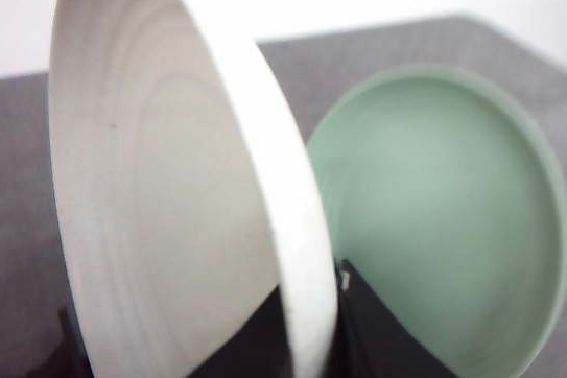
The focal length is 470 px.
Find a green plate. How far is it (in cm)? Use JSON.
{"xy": [444, 217], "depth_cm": 30.3}
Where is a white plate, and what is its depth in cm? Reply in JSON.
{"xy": [163, 208], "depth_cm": 19.9}
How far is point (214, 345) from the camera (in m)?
0.183
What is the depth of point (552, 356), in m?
0.374
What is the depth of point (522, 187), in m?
0.267
